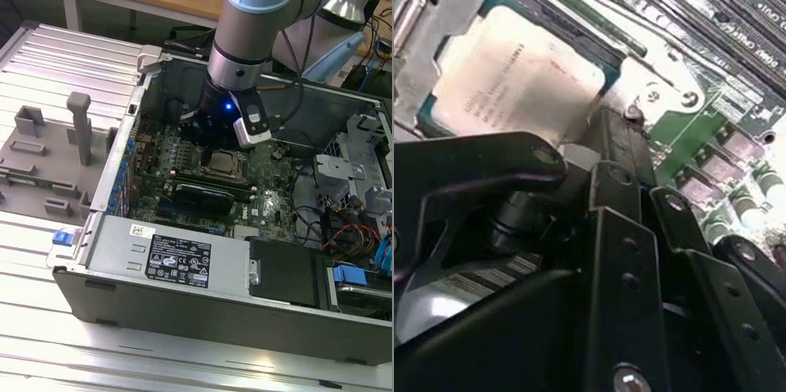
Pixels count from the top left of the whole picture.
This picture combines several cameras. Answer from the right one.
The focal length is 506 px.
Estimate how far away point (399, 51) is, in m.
0.146
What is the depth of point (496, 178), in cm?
10.1
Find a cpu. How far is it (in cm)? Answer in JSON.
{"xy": [514, 75], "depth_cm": 14.8}
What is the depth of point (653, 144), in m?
0.170
